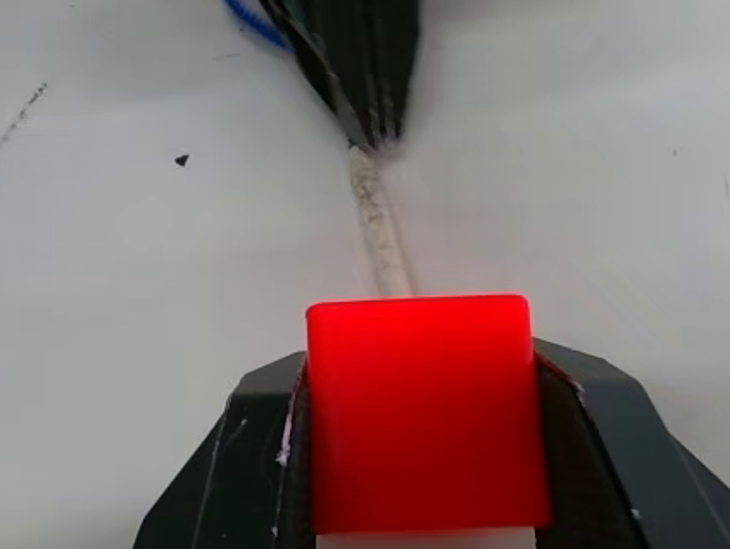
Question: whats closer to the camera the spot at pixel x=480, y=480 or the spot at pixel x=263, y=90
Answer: The spot at pixel x=480, y=480

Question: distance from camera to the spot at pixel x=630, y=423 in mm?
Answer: 69mm

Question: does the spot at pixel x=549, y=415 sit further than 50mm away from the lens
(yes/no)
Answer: Yes

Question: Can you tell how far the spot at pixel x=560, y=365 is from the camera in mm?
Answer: 82mm

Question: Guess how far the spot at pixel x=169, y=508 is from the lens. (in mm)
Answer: 65mm

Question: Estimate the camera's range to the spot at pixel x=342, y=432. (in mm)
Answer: 81mm

